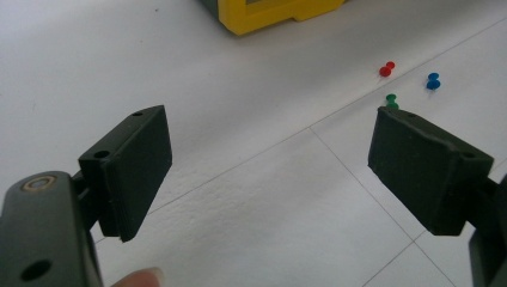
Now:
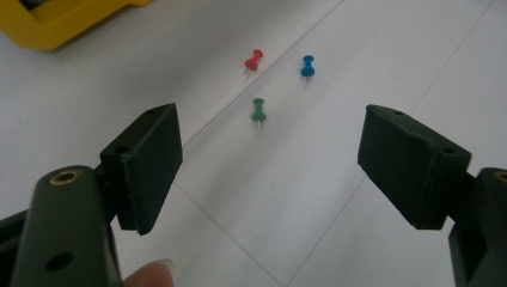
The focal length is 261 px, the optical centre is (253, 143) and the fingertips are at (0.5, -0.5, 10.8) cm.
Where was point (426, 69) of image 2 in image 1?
out of view
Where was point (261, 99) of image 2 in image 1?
[394, 95]
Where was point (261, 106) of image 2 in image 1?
[394, 101]
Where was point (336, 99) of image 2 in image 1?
[459, 110]
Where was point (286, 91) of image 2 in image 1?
[411, 97]
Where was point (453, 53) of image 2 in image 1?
out of view
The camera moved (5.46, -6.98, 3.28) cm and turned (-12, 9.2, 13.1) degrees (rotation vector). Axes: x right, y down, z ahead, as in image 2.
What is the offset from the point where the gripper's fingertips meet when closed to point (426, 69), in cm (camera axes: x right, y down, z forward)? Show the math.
Match in image 1: out of view, so can't triangulate
Depth by eye ~ 19.0 cm
Right of the camera = (x - centre x) * depth / focal length = (426 - 253) * 19.0 / 261 = 12.6 cm
Down from the camera = (y - centre y) * depth / focal length = (69 - 143) * 19.0 / 261 = -5.4 cm
Offset = (right, down, depth) - fingertips = (12.6, -5.4, 19.0) - (0.5, -0.5, 10.8) = (12.1, -4.9, 8.2) cm
Would closing now pinch that exact spot? no
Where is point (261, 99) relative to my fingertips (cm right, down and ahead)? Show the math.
Match in image 1: (394, 95)
Lens distortion: small
Corrected for the turn = (394, 95) rotated by (12, -9.2, -13.1) degrees = (332, 14)
Shift in y = 14 - 99 = -85 px
Pixels from centre = 14 - 143 = -129 px
Depth = (focal length * move down - pixels from centre * move ahead) / shift = (261 * (-6.98) - (-129) * 3.28) / (-85) = (-1821.78 - (-423.12)) / (-85) = -1398.66 / (-85) = 16.5 cm
Right of the camera = (x - centre x) * depth / focal length = (261 - 253) * 16.5 / 261 = 0.5 cm
Down from the camera = (y - centre y) * depth / focal length = (99 - 143) * 16.5 / 261 = -2.8 cm
Offset = (right, down, depth) - fingertips = (0.5, -2.8, 16.5) - (0.5, -0.5, 10.8) = (0.0, -2.3, 5.7) cm
Would closing now pinch that exact spot? no
